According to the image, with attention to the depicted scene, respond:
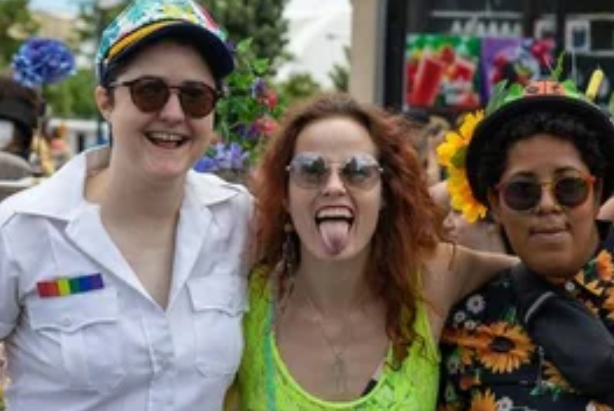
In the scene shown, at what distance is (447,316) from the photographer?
298 cm

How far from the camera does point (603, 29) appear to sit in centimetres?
1459

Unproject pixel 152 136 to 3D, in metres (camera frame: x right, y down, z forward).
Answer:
(-0.27, -0.12, 2.73)

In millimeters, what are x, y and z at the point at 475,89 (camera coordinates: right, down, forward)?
(1554, -1068, 14602)

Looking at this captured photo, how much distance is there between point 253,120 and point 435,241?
1.45 metres

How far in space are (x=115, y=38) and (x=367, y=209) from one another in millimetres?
550

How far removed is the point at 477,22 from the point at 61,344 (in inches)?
484

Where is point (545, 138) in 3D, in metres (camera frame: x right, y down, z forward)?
(0.43, -0.12, 2.85)

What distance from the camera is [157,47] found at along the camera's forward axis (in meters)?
2.75

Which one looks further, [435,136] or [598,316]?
[435,136]

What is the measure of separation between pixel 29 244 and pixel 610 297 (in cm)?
103

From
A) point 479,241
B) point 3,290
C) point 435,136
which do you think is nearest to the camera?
point 3,290

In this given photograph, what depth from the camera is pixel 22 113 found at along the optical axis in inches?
399

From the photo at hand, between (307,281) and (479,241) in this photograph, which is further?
(479,241)

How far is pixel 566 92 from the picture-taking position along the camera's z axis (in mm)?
2890

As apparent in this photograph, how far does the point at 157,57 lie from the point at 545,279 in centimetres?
80

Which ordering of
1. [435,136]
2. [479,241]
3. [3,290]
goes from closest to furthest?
[3,290] < [479,241] < [435,136]

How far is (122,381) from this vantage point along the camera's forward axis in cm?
268

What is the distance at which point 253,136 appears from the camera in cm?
438

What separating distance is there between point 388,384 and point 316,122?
1.71 ft

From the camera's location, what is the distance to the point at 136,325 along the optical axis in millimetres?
2709

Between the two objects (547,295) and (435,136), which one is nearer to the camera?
(547,295)

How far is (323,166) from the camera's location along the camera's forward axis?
9.50 ft
